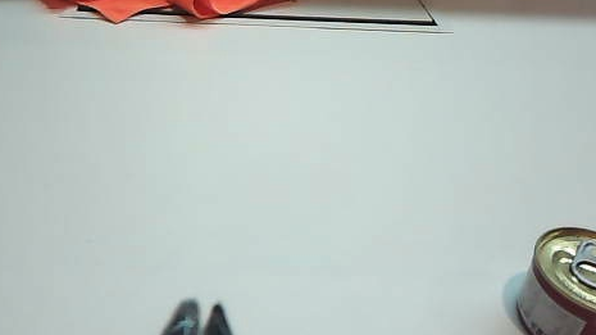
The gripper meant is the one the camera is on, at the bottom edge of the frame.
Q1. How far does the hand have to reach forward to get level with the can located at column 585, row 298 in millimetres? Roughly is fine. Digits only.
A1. 114

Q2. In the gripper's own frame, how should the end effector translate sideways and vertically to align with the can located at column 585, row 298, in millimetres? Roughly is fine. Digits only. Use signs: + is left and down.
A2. -148, 120

